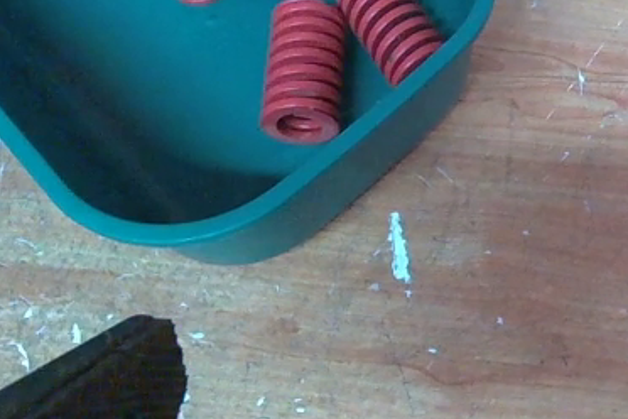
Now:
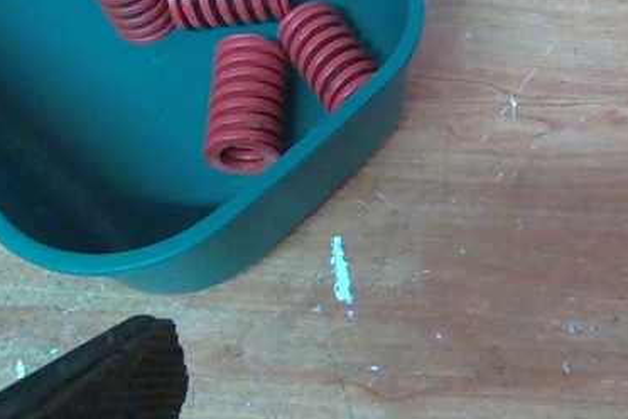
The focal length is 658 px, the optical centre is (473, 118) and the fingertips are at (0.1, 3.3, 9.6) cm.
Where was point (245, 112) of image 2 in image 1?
[303, 79]
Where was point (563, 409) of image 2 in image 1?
out of view
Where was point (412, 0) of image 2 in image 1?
out of view
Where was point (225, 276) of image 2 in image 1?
[281, 248]
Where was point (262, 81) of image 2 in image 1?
[321, 48]
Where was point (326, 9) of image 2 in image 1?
out of view
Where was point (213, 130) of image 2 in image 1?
[270, 98]
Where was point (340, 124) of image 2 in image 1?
[406, 97]
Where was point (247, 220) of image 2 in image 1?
[306, 195]
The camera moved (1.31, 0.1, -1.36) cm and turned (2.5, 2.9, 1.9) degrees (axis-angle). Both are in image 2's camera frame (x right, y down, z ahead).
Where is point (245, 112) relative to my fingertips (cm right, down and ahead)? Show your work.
Same point in image 1: (303, 79)
Lens distortion: small
Corrected for the turn = (303, 79) rotated by (-2.5, -2.9, -1.9) degrees = (267, 114)
Parallax in x = 267 − 245 = 22 px
Pixels from centre = 267 − 473 = -206 px
Depth = (focal length × move right − pixels from centre × move ahead) ÷ parallax = (658 × 1.31 − (-206) × (-1.36)) ÷ 22 = (861.98 − 280.16) ÷ 22 = 581.82 ÷ 22 = 26.4 cm
Right of the camera = (x − centre x) × depth ÷ focal length = (245 − 473) × 26.4 ÷ 658 = -9.1 cm
Down from the camera = (y − centre y) × depth ÷ focal length = (112 − 118) × 26.4 ÷ 658 = -0.2 cm
From the fingertips = (right, down, depth) − fingertips = (-9.1, -0.2, 26.4) − (0.1, 3.3, 9.6) = (-9.2, -3.5, 16.8) cm
Between the fingers? no
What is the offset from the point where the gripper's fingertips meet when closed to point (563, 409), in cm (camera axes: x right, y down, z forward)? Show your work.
Same point in image 1: out of view, so can't triangulate
Depth by eye ≈ 23.1 cm
Right of the camera = (x − centre x) × depth ÷ focal length = (563 − 473) × 23.1 ÷ 658 = 3.2 cm
Down from the camera = (y − centre y) × depth ÷ focal length = (409 − 118) × 23.1 ÷ 658 = 10.2 cm
From the fingertips = (right, down, depth) − fingertips = (3.2, 10.2, 23.1) − (0.1, 3.3, 9.6) = (3.1, 6.9, 13.5) cm
Between the fingers? no
